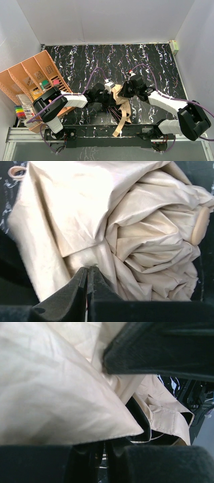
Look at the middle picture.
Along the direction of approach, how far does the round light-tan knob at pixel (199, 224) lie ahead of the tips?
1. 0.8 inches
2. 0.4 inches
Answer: 2
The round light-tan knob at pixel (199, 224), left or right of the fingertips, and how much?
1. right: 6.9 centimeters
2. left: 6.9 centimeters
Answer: 1
